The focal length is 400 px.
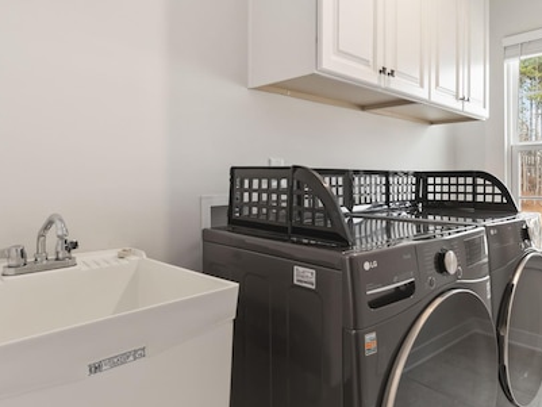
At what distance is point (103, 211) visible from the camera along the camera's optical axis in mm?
1339

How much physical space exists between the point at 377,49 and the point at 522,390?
4.71 ft

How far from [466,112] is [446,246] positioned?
142cm

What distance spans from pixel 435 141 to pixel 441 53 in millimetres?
952

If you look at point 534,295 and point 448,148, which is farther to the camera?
point 448,148

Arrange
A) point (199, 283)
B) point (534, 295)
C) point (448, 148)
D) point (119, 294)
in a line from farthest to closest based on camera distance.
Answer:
point (448, 148)
point (534, 295)
point (119, 294)
point (199, 283)

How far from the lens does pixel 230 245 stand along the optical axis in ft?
4.14

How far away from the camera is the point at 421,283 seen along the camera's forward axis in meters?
0.96

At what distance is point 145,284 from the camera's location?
1.17 m

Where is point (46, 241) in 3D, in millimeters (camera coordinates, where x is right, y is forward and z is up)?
(-615, 1240, -104)

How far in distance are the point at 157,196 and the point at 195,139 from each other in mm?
252

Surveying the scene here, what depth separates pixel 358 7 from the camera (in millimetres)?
1462

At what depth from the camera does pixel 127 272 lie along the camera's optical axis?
3.86 feet

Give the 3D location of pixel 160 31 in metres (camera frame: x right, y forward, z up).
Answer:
(-0.37, 1.44, 0.59)

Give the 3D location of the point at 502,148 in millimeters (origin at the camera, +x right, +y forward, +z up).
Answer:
(1731, 2750, 415)

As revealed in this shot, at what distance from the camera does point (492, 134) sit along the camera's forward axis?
2785mm

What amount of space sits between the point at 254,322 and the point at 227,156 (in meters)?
0.71

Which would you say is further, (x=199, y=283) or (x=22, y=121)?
(x=22, y=121)

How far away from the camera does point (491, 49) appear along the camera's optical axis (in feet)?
9.02

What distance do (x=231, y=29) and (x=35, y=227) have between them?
3.23 feet

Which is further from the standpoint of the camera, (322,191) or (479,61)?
(479,61)

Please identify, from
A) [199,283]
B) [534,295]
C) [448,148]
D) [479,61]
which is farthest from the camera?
[448,148]

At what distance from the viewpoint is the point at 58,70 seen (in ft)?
4.11
